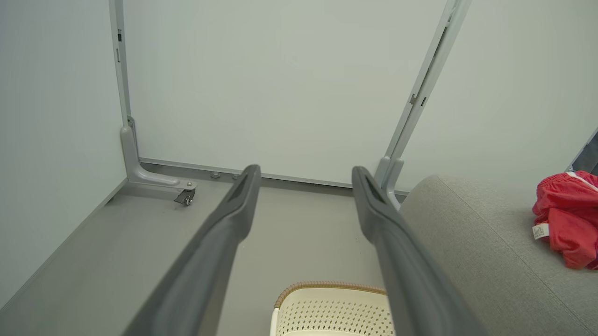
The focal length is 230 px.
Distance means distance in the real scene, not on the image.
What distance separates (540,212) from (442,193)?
19.7 centimetres

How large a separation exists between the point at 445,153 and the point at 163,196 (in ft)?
3.68

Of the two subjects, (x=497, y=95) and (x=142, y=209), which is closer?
(x=142, y=209)

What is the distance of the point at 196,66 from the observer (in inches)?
27.78

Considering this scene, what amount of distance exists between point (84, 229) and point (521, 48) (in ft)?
5.06

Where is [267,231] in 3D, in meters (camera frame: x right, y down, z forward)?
(-0.108, 0.235, 0.766)

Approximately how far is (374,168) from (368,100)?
29.5 cm

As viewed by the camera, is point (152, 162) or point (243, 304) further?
point (152, 162)

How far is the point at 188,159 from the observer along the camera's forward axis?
0.86 meters

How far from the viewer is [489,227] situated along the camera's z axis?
472 millimetres

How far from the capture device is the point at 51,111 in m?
0.41

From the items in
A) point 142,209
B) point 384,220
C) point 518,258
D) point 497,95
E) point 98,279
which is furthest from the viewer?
point 497,95

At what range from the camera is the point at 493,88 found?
0.85 meters

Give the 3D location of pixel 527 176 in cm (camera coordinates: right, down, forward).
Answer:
(111.3, 7.0, 107.7)

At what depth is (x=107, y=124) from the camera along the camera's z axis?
0.59 m

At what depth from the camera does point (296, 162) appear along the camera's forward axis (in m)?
0.92

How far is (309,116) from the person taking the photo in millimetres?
829

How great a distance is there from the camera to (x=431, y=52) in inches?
30.21

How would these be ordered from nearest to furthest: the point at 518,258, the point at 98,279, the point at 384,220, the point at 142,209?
the point at 384,220 < the point at 518,258 < the point at 98,279 < the point at 142,209

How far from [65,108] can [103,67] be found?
14.9 centimetres

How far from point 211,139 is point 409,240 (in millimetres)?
844

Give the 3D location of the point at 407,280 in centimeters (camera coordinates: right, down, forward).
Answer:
(2.9, 3.2, 6.2)

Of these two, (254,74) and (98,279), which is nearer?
(98,279)
